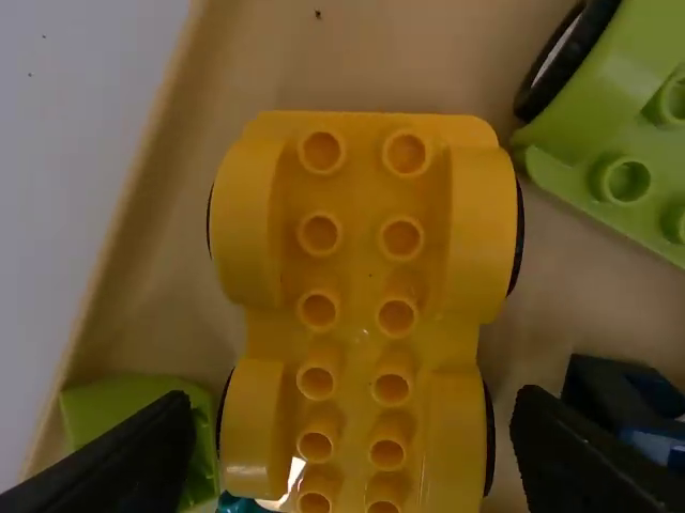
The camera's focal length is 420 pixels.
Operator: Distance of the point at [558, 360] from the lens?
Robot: 0.110 m from the camera.
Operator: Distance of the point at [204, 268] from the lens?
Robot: 0.116 m from the camera.
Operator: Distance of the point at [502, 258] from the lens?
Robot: 0.070 m from the camera.
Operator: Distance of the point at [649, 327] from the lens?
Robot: 0.105 m from the camera.
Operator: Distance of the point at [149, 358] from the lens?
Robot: 0.124 m from the camera.
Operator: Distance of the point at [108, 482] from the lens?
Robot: 0.063 m from the camera.
